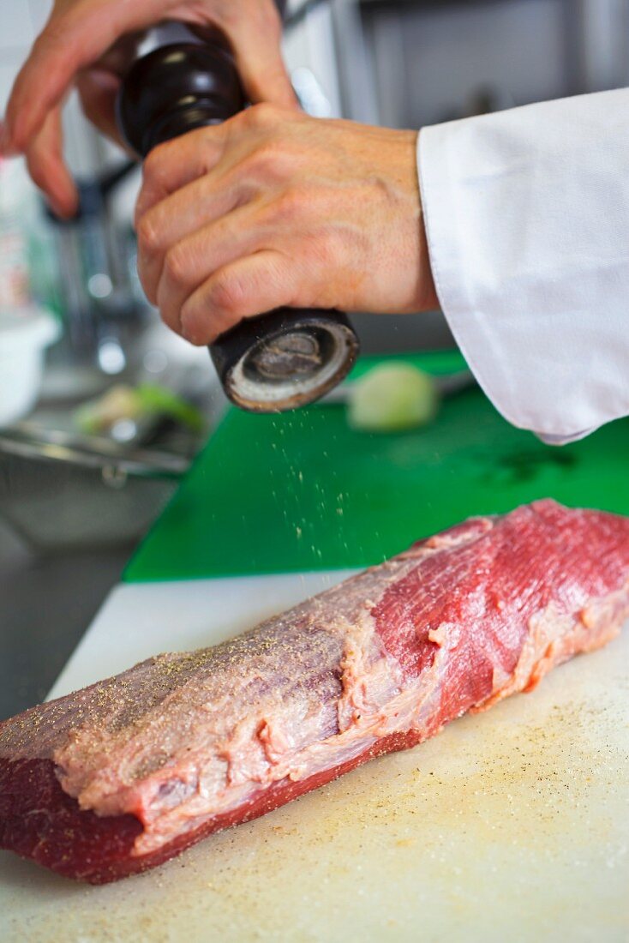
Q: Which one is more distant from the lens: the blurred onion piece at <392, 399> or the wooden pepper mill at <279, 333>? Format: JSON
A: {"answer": "blurred onion piece"}
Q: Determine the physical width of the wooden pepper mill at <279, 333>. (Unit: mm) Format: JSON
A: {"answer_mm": 60}
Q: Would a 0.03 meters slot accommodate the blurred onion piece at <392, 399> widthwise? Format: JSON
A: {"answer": false}
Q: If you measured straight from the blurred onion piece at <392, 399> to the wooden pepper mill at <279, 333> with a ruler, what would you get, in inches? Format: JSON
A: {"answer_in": 11.7}
